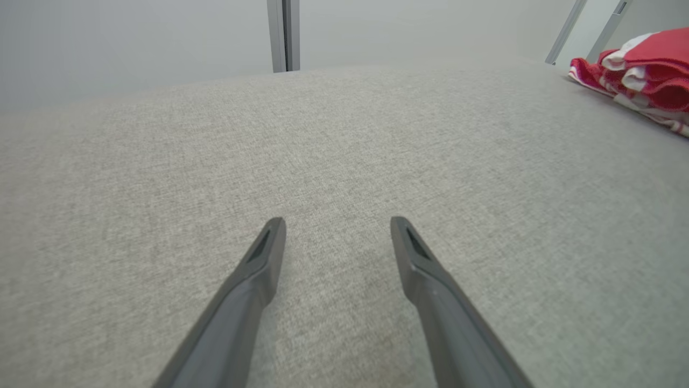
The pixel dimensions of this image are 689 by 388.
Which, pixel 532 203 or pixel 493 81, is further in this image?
pixel 493 81

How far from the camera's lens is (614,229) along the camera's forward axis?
5.69 inches

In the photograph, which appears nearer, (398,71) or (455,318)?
(455,318)

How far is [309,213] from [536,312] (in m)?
0.104

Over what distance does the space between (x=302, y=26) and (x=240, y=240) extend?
537 mm

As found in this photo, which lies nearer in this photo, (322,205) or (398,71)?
(322,205)

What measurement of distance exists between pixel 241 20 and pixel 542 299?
552 millimetres

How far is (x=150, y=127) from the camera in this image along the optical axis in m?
0.176

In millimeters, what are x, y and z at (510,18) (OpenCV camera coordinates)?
(484, -483, 731)

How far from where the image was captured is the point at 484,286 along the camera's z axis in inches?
4.27

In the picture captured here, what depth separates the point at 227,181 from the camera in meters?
0.138

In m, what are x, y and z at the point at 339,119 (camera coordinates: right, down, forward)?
(-0.001, -0.050, 0.198)

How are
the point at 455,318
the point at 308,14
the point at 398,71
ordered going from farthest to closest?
the point at 308,14
the point at 398,71
the point at 455,318

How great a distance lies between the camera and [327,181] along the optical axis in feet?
0.473

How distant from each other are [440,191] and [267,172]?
0.316 feet

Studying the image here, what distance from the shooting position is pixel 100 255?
0.336 ft

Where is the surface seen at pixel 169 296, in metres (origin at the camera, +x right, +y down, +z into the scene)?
(-0.061, 0.039, 0.093)

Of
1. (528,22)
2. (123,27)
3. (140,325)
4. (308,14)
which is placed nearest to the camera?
(140,325)

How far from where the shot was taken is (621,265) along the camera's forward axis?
128 mm

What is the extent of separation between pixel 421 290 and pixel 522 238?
3.49 inches

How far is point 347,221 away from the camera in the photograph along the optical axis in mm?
125

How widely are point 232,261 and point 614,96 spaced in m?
0.447

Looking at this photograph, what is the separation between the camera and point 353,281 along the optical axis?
0.104 metres
